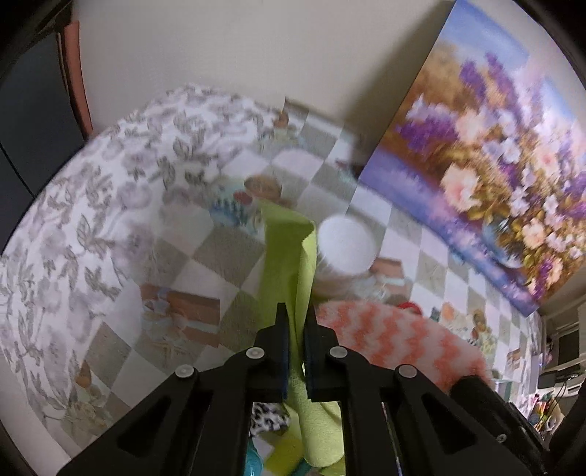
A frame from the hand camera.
(1) Along the viewing direction, how far away is pixel (391, 201)?
[A] 20.2 centimetres
[B] 33.7 centimetres
[C] 56.2 centimetres
[D] 93.9 centimetres
Solution: B
(2) the depth at pixel (281, 366)?
[A] 2.1 centimetres
[B] 14.4 centimetres
[C] 3.9 centimetres
[D] 7.5 centimetres
Solution: D
(3) Pixel (132, 222) and pixel (479, 233): which is further from the camera?
[A] pixel (479, 233)
[B] pixel (132, 222)
Solution: A
(4) What's the camera's distance to pixel (371, 295)?
[A] 26.2 centimetres
[B] 163.3 centimetres
[C] 88.7 centimetres
[D] 48.2 centimetres
Solution: A
